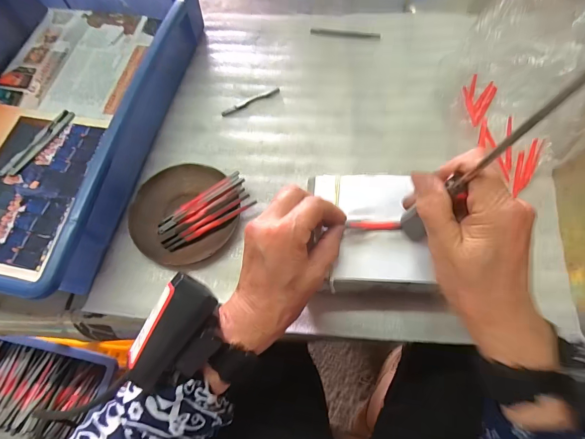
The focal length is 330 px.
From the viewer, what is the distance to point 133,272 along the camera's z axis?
0.341 metres

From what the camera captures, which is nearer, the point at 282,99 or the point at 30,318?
the point at 30,318

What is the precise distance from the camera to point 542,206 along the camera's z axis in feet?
1.166

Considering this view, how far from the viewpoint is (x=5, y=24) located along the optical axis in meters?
0.448

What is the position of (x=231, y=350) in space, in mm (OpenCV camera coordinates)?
(-42, 90, 227)

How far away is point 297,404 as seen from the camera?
39.3 cm

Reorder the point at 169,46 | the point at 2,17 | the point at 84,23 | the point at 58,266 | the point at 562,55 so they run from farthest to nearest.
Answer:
the point at 84,23 > the point at 2,17 > the point at 169,46 > the point at 562,55 > the point at 58,266

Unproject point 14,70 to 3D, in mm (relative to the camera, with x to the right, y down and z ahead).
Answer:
(-385, -206, 460)

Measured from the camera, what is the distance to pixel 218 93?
0.431 meters

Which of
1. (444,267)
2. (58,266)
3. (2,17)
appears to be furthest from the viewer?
(2,17)

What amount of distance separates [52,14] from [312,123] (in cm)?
44.5

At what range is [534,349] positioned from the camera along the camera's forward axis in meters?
0.200

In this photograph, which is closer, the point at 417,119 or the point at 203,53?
the point at 417,119

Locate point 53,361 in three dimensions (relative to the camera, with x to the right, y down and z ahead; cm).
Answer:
(-37.9, 22.5, 52.7)

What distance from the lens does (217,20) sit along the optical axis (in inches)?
19.04

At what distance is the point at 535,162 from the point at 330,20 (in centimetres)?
32.7

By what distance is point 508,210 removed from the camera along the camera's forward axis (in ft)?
0.632

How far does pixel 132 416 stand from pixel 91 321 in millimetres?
150

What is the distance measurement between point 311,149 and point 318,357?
0.612 metres

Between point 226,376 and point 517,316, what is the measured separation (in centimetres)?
19.2

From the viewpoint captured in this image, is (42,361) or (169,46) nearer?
(169,46)

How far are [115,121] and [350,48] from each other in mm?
313

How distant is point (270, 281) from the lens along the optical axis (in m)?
0.230
